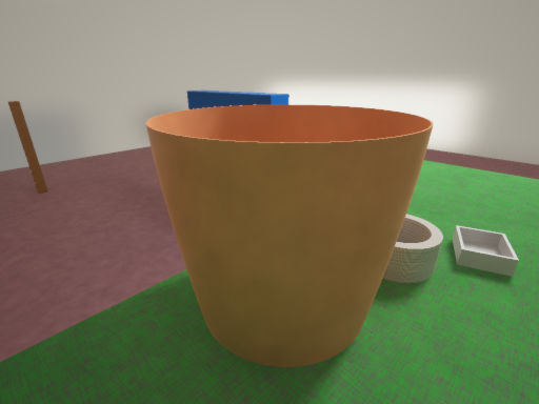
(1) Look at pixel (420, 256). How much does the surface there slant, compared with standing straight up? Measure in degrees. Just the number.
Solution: 0
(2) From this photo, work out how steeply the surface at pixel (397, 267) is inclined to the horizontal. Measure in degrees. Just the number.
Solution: 90
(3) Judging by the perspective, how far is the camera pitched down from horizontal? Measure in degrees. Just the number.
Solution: 23
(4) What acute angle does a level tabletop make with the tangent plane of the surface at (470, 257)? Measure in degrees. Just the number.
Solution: 89
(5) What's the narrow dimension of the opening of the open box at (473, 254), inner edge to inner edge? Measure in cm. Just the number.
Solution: 5
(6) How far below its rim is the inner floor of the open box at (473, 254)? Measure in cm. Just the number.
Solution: 2
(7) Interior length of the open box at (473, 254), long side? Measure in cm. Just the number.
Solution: 7
